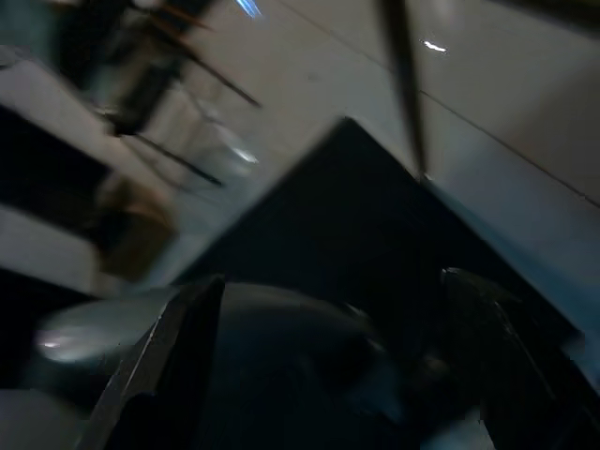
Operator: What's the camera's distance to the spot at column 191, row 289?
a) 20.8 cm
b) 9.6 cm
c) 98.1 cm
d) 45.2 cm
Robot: b
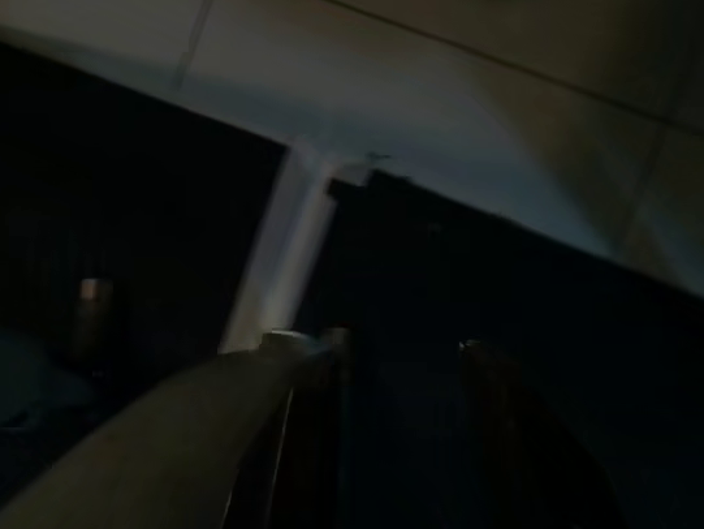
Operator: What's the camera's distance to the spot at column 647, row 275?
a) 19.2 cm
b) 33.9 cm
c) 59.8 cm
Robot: c
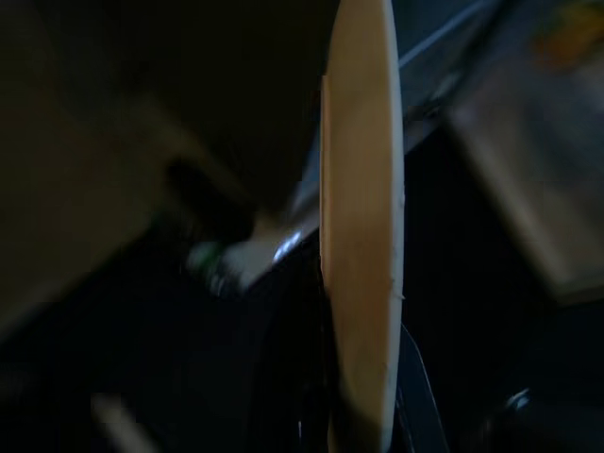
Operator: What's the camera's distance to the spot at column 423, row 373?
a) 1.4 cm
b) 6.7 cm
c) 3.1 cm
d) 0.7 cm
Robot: b
